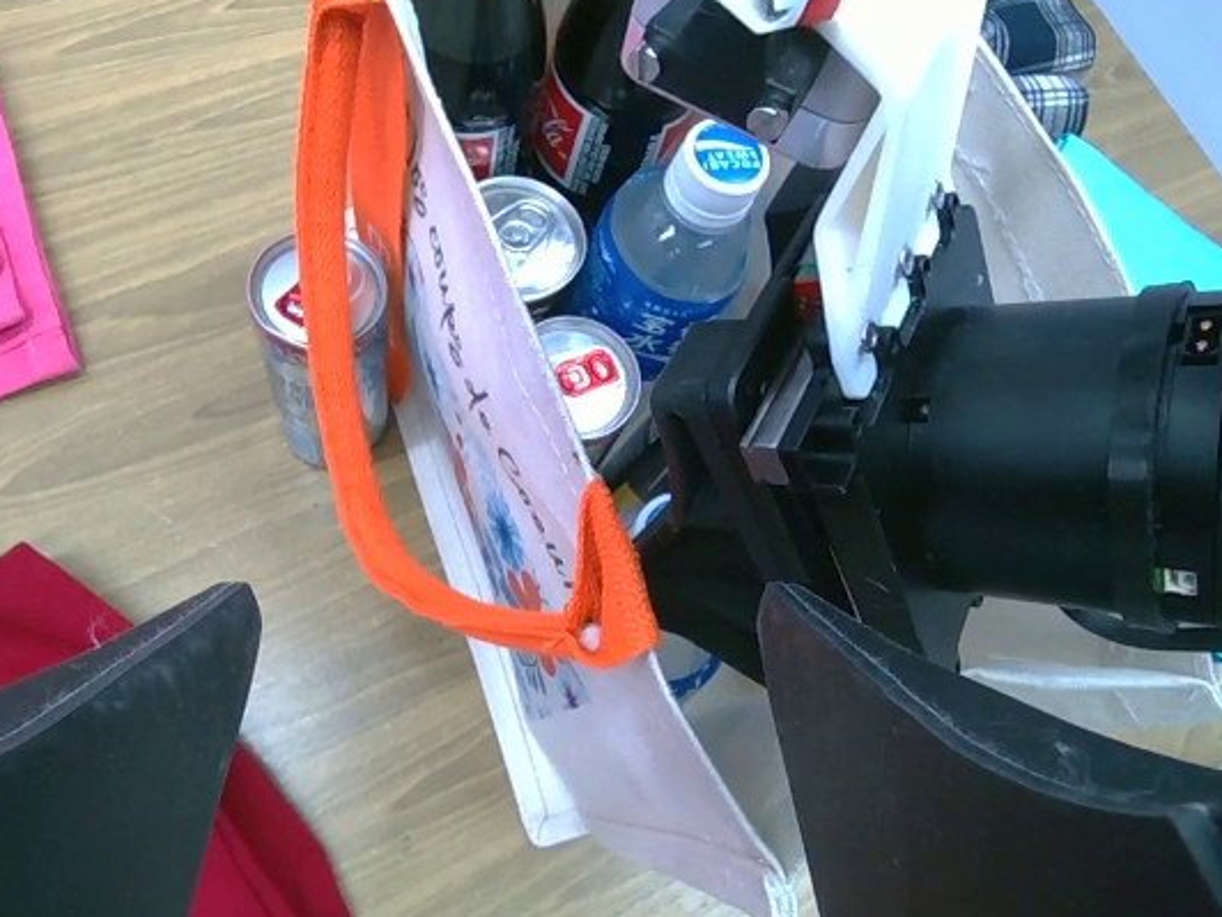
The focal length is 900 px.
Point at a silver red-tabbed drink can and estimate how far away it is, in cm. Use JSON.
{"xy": [596, 368], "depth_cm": 34.7}
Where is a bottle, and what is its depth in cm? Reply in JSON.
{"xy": [671, 240], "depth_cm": 32.2}
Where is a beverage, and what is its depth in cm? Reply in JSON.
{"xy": [600, 127], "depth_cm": 34.4}
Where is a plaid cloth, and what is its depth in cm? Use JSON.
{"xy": [1034, 28], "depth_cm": 58.9}
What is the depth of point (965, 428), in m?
0.154
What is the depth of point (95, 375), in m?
0.450
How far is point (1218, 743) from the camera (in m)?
0.491
